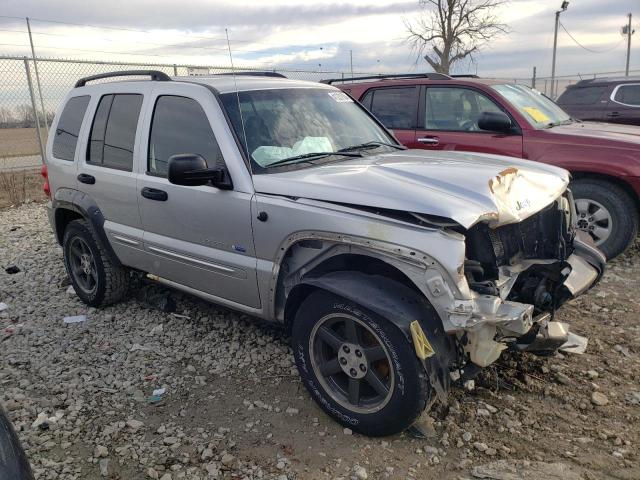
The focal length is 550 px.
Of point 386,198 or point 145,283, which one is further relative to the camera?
point 145,283

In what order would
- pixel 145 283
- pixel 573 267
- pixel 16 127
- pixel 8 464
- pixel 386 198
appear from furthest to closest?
pixel 16 127, pixel 145 283, pixel 573 267, pixel 386 198, pixel 8 464

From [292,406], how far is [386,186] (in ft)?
4.89

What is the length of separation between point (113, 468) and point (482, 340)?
2.04 metres

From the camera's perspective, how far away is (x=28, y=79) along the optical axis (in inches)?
414

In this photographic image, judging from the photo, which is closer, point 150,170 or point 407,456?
point 407,456

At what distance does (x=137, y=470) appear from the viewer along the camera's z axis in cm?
292

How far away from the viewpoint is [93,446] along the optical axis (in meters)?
3.12

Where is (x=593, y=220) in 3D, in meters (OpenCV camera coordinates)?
(2.92, -0.21, 5.90)

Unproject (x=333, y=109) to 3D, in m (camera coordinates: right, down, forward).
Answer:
(0.10, -1.00, 4.23)

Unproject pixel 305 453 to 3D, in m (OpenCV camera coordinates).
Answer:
(-0.08, 1.15, 2.99)

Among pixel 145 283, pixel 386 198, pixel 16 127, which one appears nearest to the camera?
pixel 386 198

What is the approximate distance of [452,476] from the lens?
9.14 feet

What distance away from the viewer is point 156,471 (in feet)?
9.50

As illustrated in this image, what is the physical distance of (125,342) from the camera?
443 cm

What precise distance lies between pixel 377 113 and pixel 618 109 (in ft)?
18.1

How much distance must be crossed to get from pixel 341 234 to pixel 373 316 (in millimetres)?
463

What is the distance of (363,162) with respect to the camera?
3625 millimetres

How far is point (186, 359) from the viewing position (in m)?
4.10

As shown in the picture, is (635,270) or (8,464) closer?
(8,464)

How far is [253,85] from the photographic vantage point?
3.95 meters

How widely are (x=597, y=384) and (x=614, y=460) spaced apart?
0.80 metres

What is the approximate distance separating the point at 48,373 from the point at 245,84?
98.8 inches
